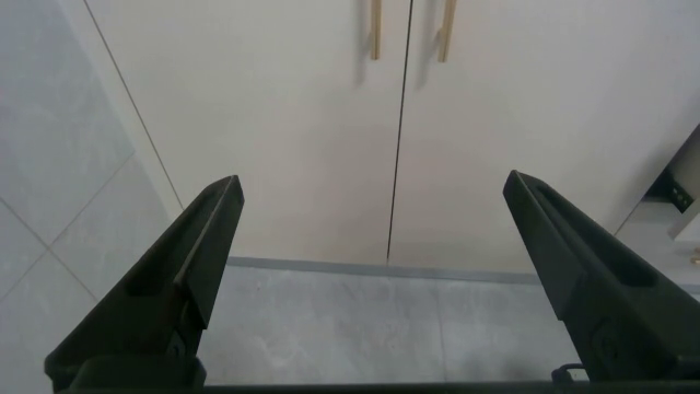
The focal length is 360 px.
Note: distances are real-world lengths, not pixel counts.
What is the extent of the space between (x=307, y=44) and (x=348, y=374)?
0.592m

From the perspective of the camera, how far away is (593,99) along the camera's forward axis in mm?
450

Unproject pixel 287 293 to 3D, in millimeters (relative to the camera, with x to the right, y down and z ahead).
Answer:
(-139, 207, 803)

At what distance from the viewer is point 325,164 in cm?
56.7

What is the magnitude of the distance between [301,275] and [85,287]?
16.90 inches

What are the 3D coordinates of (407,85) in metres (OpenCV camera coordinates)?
(0.078, -0.153, 0.463)

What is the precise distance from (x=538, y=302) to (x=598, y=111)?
48.0 cm

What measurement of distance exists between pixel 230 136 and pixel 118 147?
0.176 metres

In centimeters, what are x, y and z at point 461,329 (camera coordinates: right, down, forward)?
(23.9, 27.0, 74.5)

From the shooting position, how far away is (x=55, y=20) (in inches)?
16.85

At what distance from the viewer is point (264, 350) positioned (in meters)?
0.718

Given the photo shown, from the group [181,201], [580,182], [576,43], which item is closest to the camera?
[576,43]

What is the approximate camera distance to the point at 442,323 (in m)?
0.755

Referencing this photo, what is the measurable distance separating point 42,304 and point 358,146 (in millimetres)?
465

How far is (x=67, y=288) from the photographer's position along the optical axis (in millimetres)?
471

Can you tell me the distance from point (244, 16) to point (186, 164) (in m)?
0.278

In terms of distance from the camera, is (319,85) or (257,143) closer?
(319,85)

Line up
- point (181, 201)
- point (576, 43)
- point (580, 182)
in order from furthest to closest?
1. point (181, 201)
2. point (580, 182)
3. point (576, 43)

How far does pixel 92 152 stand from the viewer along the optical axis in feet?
1.631

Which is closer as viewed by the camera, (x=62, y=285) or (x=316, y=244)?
(x=62, y=285)

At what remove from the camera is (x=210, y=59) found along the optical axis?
0.462 meters

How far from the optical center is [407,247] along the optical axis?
2.282ft

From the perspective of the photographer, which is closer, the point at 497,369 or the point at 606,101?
the point at 606,101
